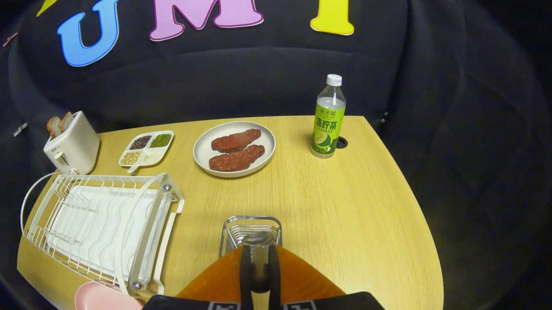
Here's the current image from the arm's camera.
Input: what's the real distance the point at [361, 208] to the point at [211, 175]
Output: My estimate is 0.324 m.
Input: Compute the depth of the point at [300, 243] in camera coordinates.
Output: Its depth is about 0.309 m.
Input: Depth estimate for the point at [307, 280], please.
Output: About 0.087 m from the camera.
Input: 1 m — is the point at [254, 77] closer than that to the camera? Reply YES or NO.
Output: YES
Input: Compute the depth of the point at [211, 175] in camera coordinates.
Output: It's 0.434 m away.
